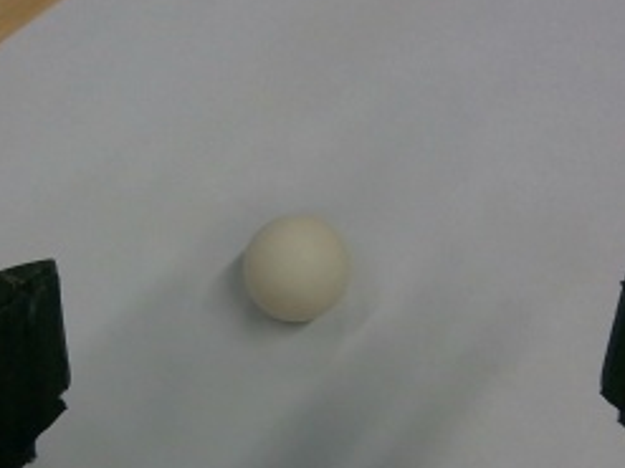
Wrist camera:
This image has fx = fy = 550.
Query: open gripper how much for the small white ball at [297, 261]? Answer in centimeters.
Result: Around 3.8 centimeters across.
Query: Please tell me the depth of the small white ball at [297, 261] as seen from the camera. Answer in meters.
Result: 0.193 meters.
